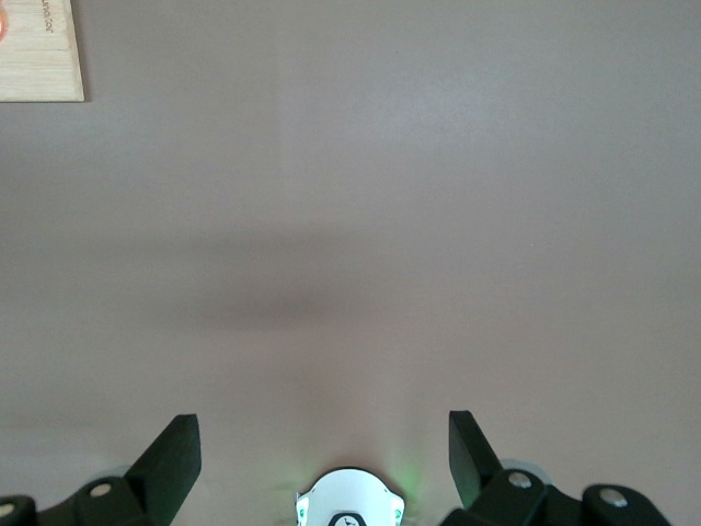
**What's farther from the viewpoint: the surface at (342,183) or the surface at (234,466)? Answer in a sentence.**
It would be the surface at (234,466).

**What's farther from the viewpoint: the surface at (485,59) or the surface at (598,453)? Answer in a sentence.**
It would be the surface at (598,453).

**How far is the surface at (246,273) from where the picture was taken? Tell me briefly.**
65.6cm, roughly.

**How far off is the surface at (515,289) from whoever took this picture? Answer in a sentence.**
It's roughly 65.1cm from the lens.

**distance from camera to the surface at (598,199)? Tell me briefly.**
61.5cm, roughly.

